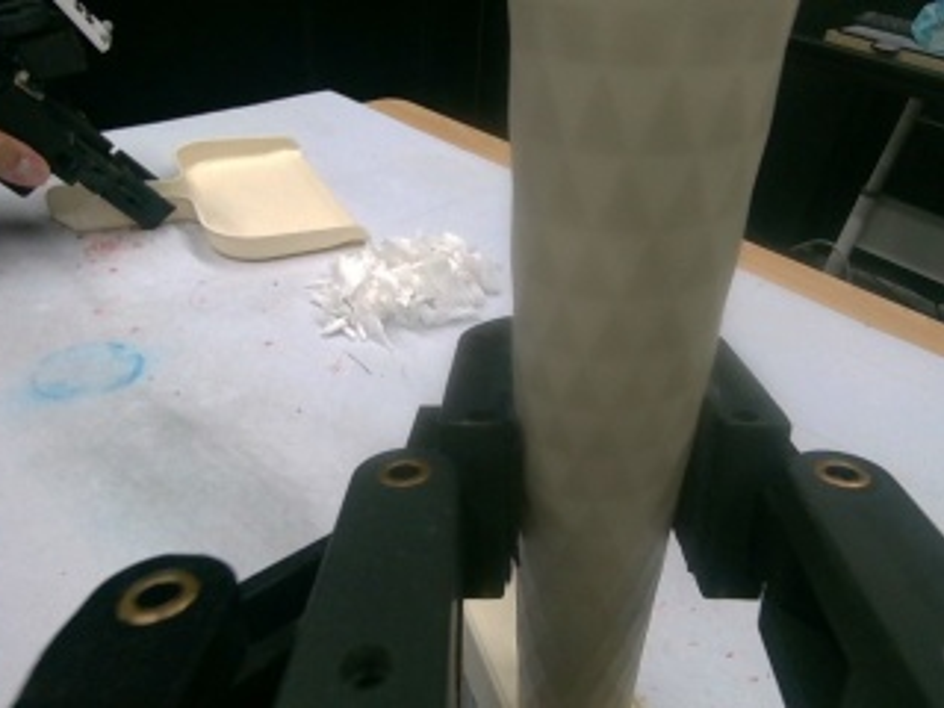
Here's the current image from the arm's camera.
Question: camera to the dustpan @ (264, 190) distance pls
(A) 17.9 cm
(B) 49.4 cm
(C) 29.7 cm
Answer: B

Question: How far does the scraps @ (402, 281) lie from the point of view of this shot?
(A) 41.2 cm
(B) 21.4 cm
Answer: A

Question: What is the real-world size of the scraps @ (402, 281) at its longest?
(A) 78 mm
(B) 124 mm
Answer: B

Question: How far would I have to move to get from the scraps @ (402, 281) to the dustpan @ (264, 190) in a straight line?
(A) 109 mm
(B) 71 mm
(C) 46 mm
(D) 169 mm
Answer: D

